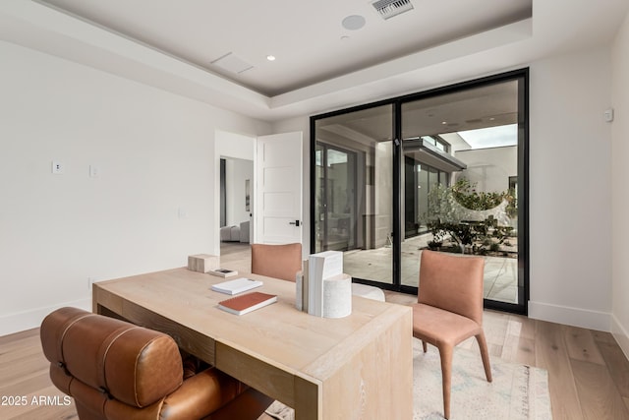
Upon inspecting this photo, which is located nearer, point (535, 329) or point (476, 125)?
point (535, 329)

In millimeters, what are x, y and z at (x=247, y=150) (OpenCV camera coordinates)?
(-1695, -1485, 7809)

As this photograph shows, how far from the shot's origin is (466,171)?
3.45 m

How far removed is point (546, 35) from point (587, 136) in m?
0.97

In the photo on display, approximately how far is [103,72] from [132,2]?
106 centimetres

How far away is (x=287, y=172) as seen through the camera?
4707 millimetres

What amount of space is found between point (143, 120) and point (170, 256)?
1661 mm

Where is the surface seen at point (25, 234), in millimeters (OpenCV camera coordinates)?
(-2601, 221, 2787)

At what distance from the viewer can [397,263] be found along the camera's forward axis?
3.98 meters

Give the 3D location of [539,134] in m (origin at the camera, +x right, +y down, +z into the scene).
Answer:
(2.18, -0.73, 3.01)

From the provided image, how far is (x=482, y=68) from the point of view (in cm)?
314

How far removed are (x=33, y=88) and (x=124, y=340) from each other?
3.16 metres

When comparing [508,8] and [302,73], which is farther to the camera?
[302,73]

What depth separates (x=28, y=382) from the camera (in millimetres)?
2014

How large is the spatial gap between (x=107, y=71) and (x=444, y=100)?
12.1ft

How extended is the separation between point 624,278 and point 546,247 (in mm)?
675

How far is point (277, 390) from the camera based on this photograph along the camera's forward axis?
91 cm

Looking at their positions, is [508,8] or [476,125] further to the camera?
[476,125]

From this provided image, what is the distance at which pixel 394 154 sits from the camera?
3.97 meters

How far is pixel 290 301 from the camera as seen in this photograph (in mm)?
1513

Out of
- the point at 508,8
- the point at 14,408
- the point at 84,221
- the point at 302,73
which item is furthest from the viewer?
the point at 302,73

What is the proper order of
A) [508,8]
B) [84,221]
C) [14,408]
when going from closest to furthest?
1. [14,408]
2. [508,8]
3. [84,221]

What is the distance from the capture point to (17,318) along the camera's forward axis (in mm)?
2752
